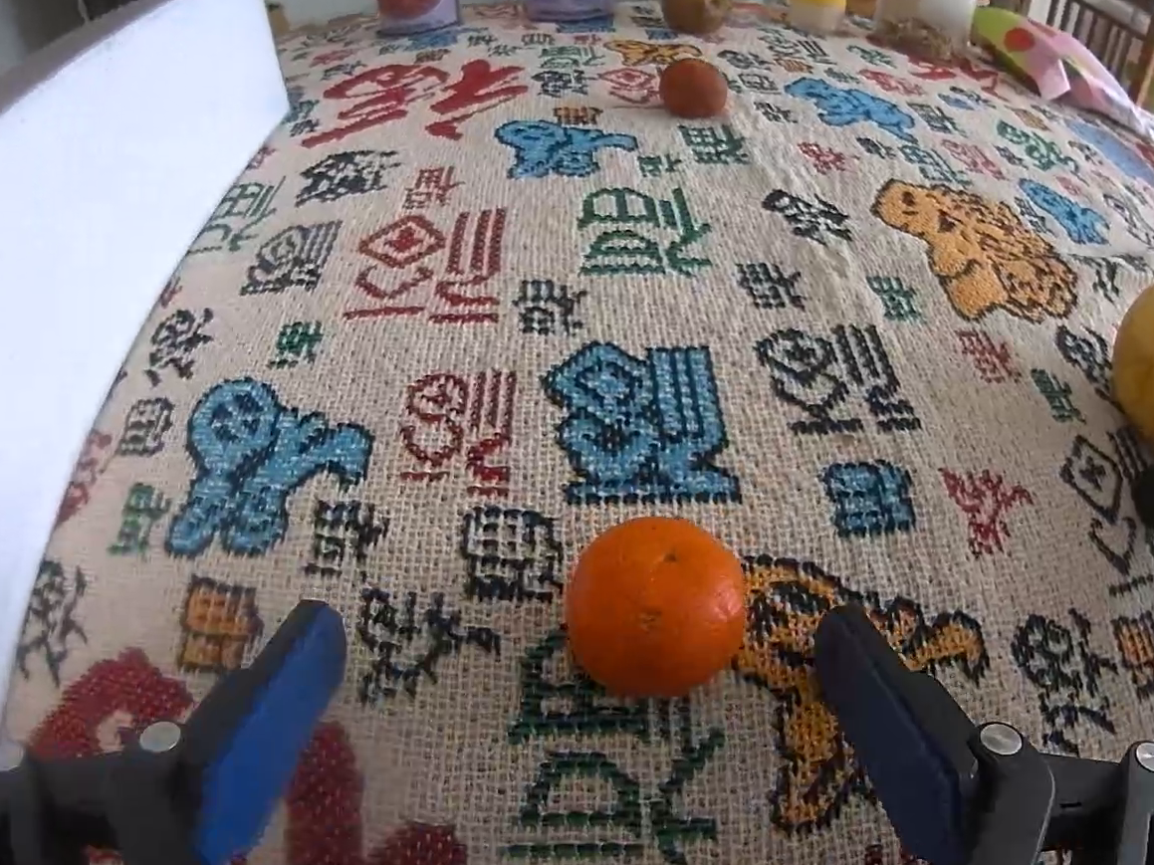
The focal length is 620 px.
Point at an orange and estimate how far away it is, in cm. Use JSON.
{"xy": [653, 609], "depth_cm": 9.6}
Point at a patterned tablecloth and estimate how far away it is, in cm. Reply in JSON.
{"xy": [642, 226], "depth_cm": 20.0}
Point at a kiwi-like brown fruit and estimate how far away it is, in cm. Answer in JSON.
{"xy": [694, 4], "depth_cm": 32.9}
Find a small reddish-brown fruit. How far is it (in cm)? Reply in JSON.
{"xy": [694, 87], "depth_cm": 24.3}
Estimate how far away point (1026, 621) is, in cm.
11.0
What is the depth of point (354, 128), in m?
0.264
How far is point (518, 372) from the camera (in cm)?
16.1
